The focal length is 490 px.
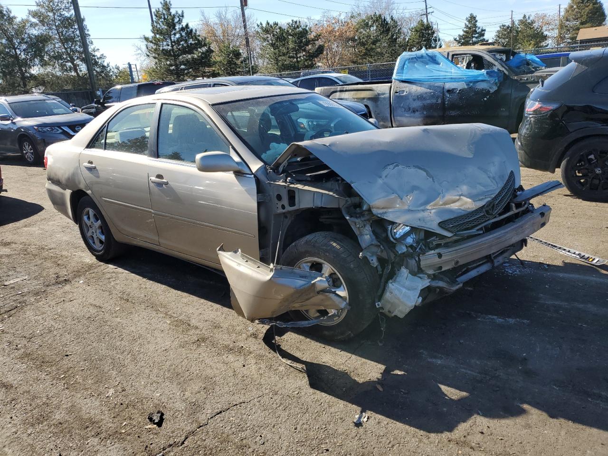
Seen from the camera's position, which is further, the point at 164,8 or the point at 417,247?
the point at 164,8

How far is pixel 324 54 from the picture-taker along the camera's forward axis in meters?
56.2

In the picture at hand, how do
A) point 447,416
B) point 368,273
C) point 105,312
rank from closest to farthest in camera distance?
point 447,416, point 368,273, point 105,312

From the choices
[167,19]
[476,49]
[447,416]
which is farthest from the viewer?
[167,19]

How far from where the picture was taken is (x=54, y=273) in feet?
17.7

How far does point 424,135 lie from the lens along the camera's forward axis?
12.1 feet

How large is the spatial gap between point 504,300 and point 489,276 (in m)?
0.48

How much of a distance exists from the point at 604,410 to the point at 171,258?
4364 millimetres

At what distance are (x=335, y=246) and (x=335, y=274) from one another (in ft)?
0.70

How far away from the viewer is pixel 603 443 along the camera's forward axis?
2457 mm

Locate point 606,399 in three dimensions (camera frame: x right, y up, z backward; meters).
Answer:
(1.70, -0.97, -2.76)

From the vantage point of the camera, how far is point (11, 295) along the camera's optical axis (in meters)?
4.92

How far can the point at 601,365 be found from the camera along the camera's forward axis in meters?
3.06

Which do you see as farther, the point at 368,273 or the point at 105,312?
the point at 105,312

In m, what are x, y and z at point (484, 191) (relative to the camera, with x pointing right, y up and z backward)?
(1.27, 0.26, -3.45)

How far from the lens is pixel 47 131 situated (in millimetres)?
12477

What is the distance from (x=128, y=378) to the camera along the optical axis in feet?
11.2

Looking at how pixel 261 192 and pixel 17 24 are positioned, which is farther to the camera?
pixel 17 24

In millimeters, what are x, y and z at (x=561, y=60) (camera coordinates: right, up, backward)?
(13002, 8488, -24750)

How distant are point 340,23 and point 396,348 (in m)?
61.7

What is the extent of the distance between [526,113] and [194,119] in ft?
15.6

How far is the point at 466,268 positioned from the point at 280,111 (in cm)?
211

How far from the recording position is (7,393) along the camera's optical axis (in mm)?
3352
